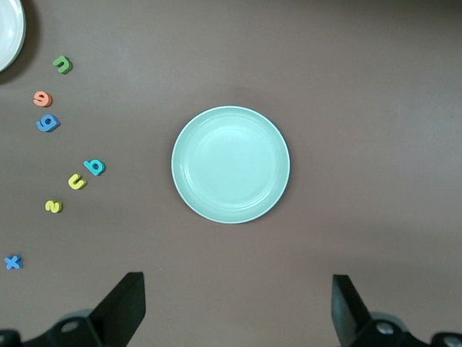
[INFO] fingertip-to-green plate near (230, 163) lateral offset: 4.1 centimeters to the left.
[INFO] the green plate distance along gripper axis: 39.4 centimeters.
